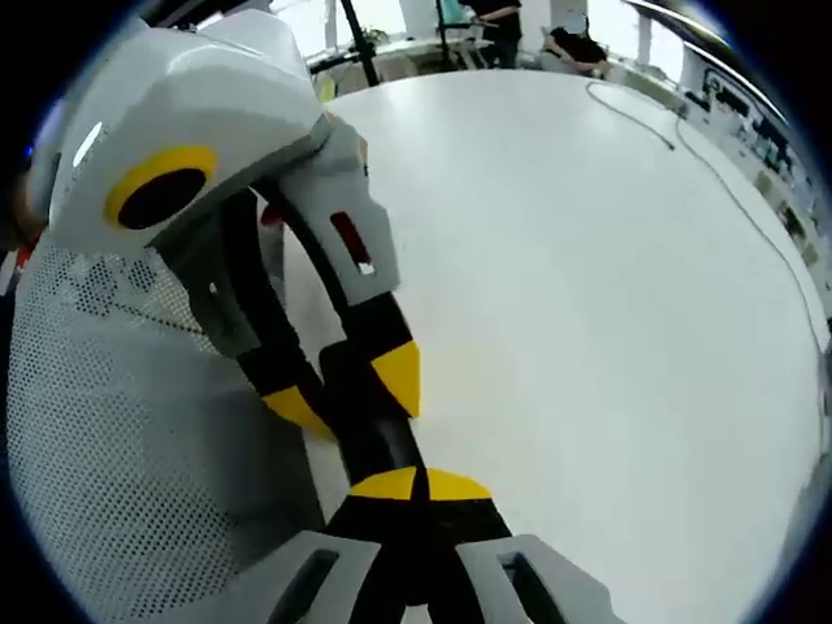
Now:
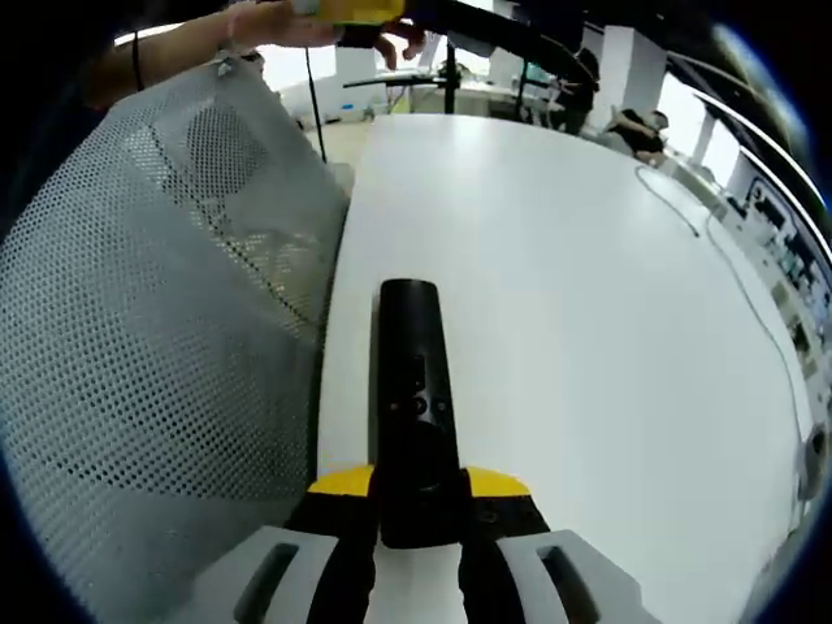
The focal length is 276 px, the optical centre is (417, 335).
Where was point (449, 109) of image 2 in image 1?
[372, 81]
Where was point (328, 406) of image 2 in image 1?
[327, 477]
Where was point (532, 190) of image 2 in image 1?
[481, 145]
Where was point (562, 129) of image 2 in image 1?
[497, 64]
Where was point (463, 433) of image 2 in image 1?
hidden
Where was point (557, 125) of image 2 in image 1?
[491, 61]
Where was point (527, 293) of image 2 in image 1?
[501, 287]
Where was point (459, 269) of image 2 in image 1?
[418, 281]
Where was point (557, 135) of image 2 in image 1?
[494, 73]
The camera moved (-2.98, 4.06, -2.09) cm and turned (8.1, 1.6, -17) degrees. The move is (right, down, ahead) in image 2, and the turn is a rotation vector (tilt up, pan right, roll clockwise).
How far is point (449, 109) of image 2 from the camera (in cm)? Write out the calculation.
Match in image 1: (372, 81)
Lens distortion: too large to triangulate
Depth by eye ≈ 67.9 cm
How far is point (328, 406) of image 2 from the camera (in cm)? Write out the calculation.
Match in image 1: (327, 477)
Lens distortion: too large to triangulate
Depth by eye ≈ 14.3 cm
